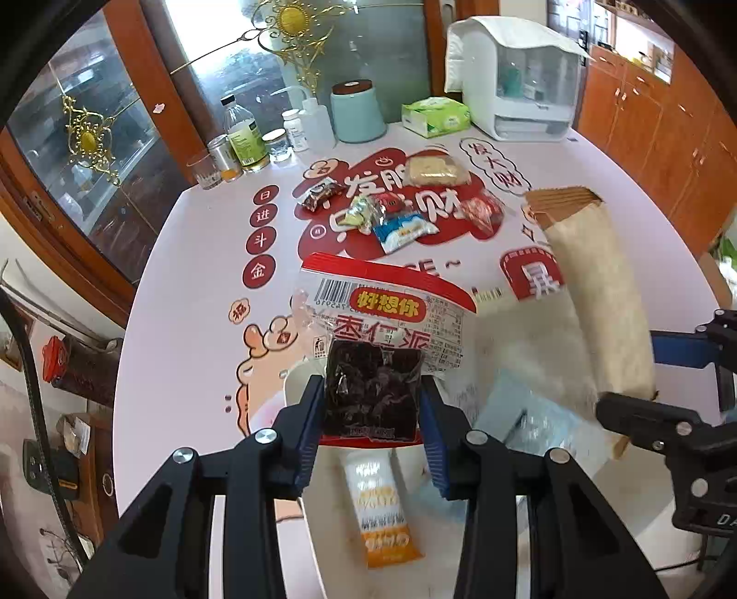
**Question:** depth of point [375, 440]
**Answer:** 107 mm

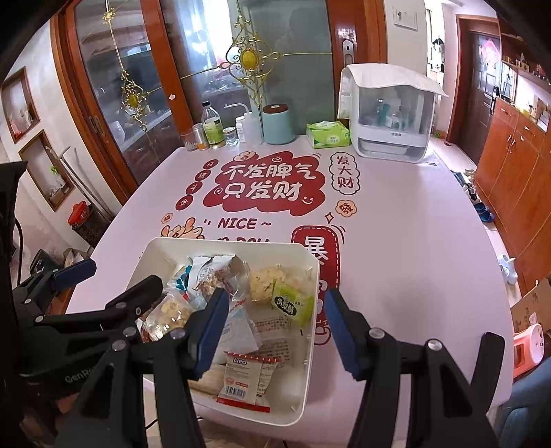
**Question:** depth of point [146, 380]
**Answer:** 256 mm

